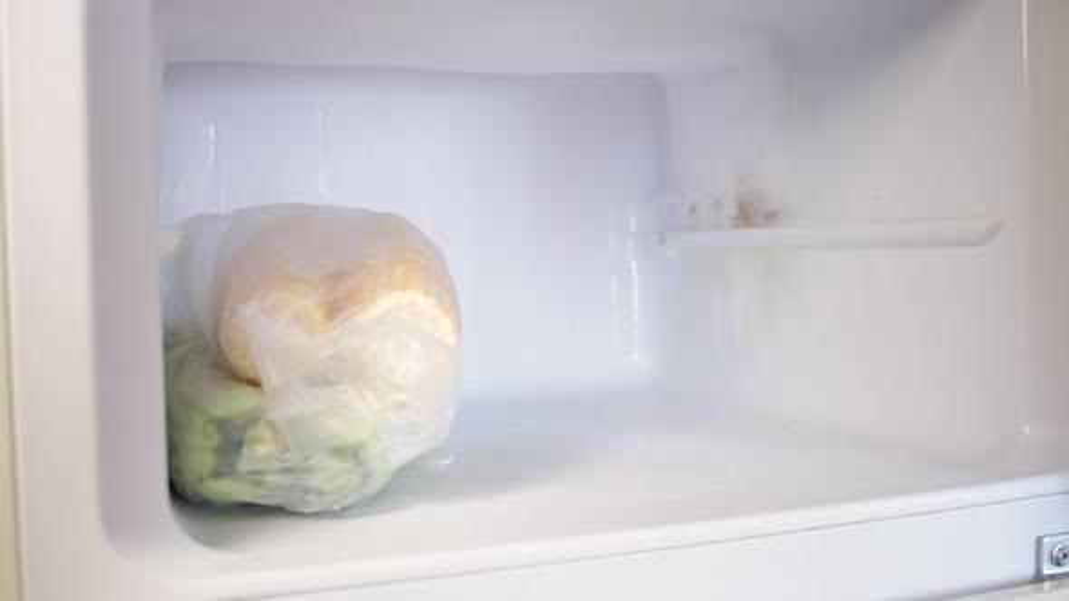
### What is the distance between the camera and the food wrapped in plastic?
0.862 m

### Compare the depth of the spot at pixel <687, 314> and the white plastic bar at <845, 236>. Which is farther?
The spot at pixel <687, 314>

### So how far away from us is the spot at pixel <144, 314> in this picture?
0.753 m

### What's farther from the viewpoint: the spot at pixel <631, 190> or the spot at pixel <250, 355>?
The spot at pixel <631, 190>

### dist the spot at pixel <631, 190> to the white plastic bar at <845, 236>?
0.306 m

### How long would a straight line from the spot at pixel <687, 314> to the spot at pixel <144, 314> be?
0.632 m

